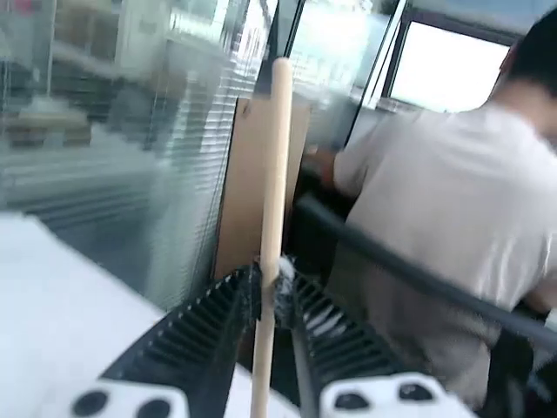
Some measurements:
Along the camera's viewing axis, the surface at <479, 367> is 65 cm out.
Seen from the camera, the surface at <481, 398> lies at a depth of 67 cm.
From where the picture was taken, the surface at <400, 242> is about 70 cm away.
